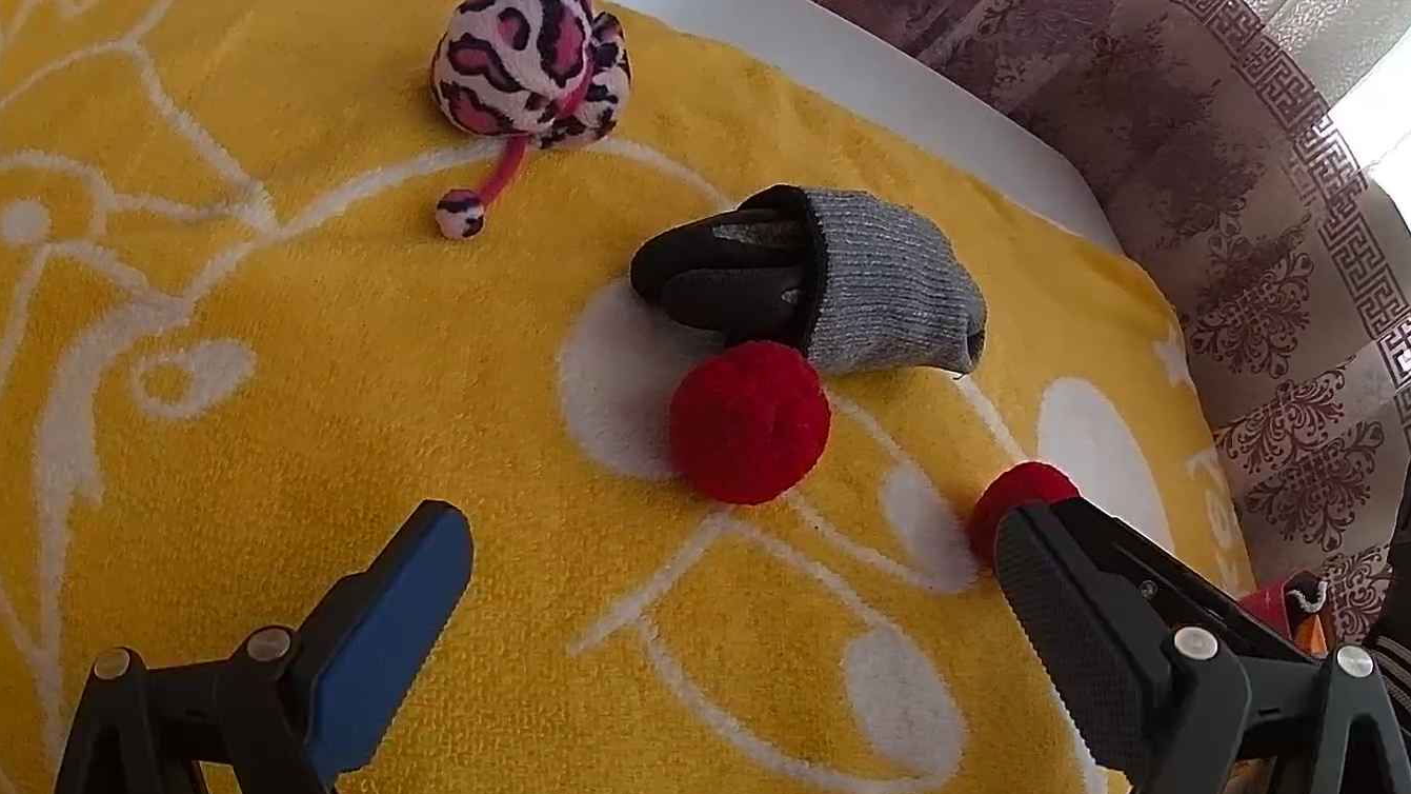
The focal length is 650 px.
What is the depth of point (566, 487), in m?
0.145
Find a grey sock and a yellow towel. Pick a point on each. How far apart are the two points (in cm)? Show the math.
Grey sock: pixel (888, 298), depth ≈ 18.4 cm
Yellow towel: pixel (186, 345), depth ≈ 10.7 cm
Difference in the image plane ≈ 16.9 cm
Depth difference = 18.4 - 10.7 = 7.7 cm
Distance = √(difference in the image plane² + depth difference²) = √(16.9² + 7.7²) = 18.6 cm
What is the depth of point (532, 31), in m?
0.155
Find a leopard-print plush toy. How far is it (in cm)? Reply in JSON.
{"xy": [525, 65], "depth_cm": 15.9}
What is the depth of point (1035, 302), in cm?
33.7
